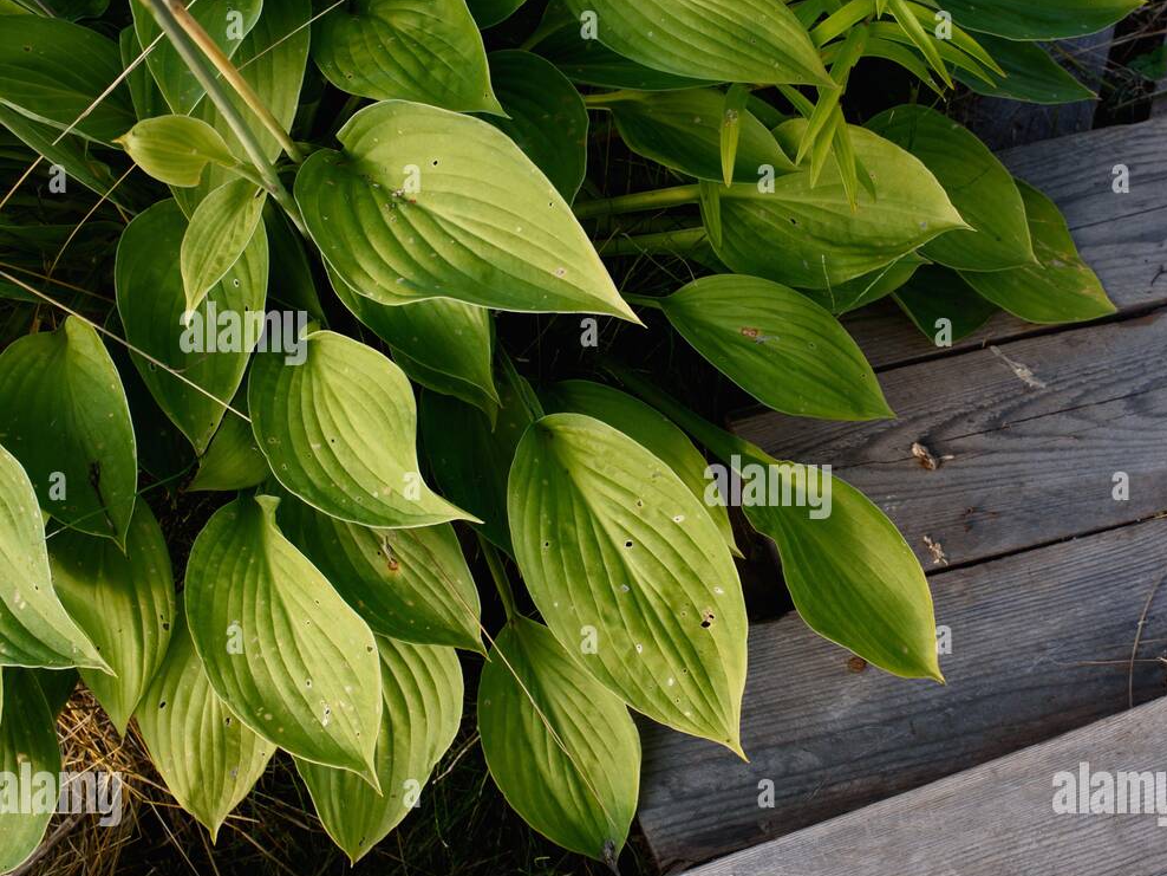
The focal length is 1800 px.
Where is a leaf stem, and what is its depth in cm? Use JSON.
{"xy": [685, 416], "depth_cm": 99.3}
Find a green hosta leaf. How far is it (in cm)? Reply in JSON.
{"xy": [449, 216], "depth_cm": 82.5}
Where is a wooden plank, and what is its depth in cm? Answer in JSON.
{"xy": [1022, 662], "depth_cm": 99.0}
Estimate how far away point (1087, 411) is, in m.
1.03
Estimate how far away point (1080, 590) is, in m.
1.00
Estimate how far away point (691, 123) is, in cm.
97.3
